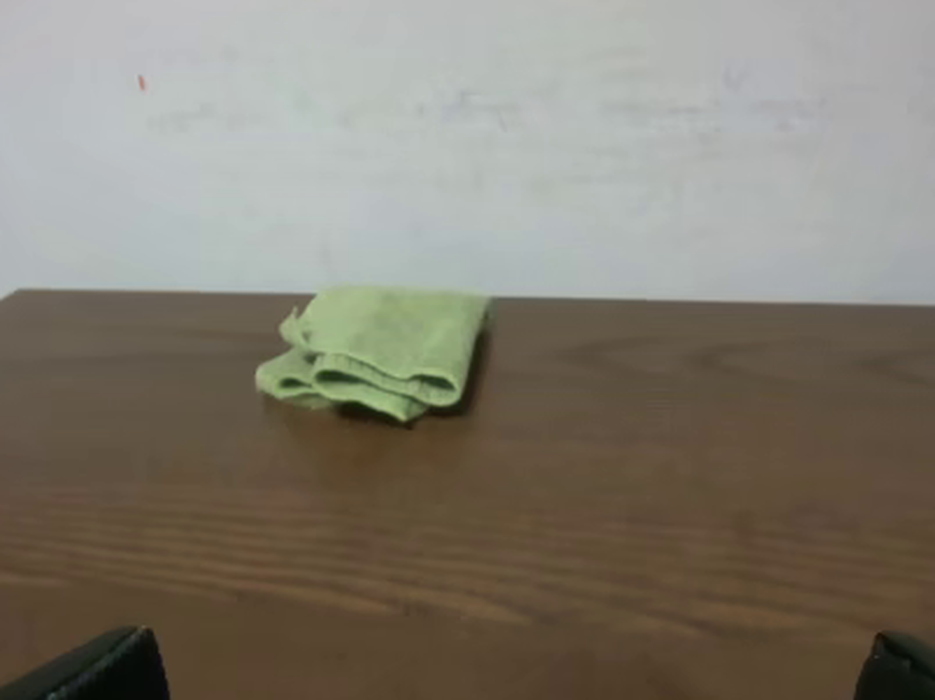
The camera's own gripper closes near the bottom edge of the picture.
how far is the green cloth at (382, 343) away from the gripper tips approximately 398 millimetres
